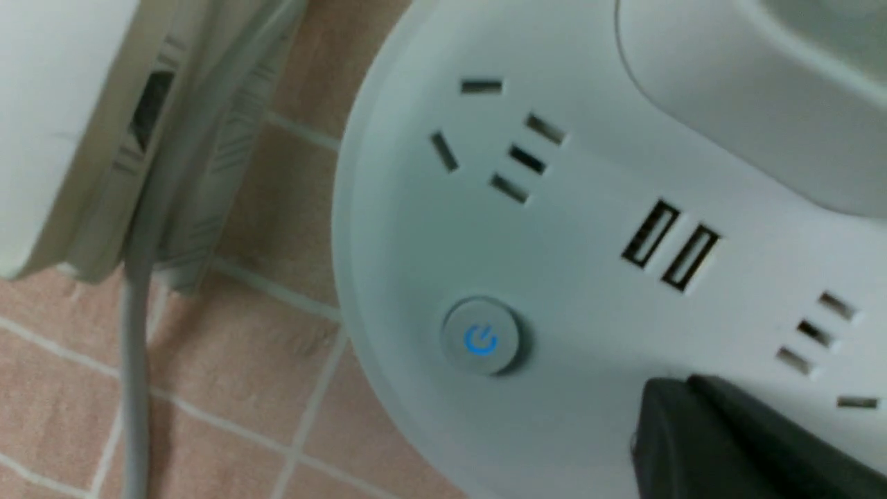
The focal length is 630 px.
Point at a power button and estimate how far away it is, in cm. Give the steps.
Location: (479, 333)
Endpoints: (444, 324), (518, 348)
Size in the image = sqrt((518 - 444)**2 + (348 - 324)**2) = 78 px
Physical size ~ 1.5 cm
Depth = focal length * physical size / size in the image = 630 * 1.5 / 78 = 12.1 cm
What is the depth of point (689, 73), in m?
0.093
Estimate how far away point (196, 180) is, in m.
0.150
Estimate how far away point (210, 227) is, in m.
0.156
